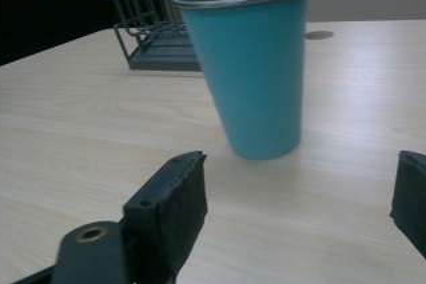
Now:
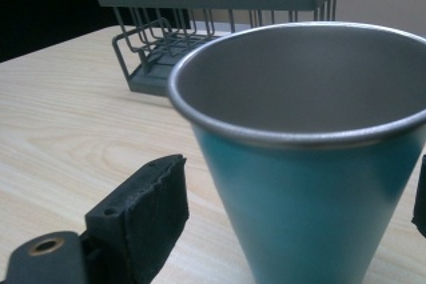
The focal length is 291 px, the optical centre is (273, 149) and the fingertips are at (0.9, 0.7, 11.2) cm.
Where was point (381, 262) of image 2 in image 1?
[312, 134]
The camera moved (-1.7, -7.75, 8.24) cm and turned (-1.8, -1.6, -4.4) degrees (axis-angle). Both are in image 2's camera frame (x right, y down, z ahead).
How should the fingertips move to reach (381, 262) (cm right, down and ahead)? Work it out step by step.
Same point in image 1: (312, 134)
Lens distortion: small
With the camera's turn undone = (312, 134) rotated by (1.8, 1.6, 4.4) degrees = (322, 128)
Parallax in y = 128 - 262 = -134 px
Pixels from centre = 128 - 149 = -21 px
Depth = (focal length * move down - pixels from centre * move ahead) / parallax = (291 * (-7.75) - (-21) * 8.24) / (-134) = (-2255.25 - (-173.04)) / (-134) = -2082.21 / (-134) = 15.5 cm
Right of the camera = (x - centre x) * depth / focal length = (381 - 273) * 15.5 / 291 = 5.8 cm
Down from the camera = (y - centre y) * depth / focal length = (262 - 149) * 15.5 / 291 = 6.0 cm
Offset = (right, down, depth) - fingertips = (5.8, 6.0, 15.5) - (0.9, 0.7, 11.2) = (4.9, 5.3, 4.3) cm
Between the fingers? no
